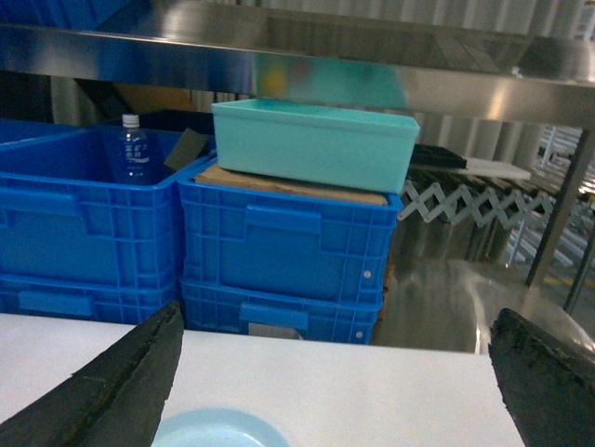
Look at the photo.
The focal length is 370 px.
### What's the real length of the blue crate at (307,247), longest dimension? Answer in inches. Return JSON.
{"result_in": 11.5}

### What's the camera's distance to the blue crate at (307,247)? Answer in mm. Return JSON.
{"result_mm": 536}

